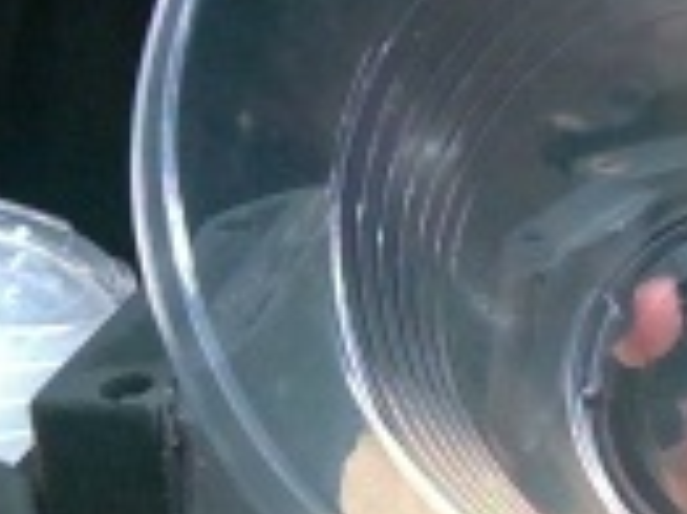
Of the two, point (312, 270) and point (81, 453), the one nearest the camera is point (81, 453).
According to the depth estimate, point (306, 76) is 4 inches from the camera.
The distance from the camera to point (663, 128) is 5 inches.
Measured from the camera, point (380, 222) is 5 inches away.
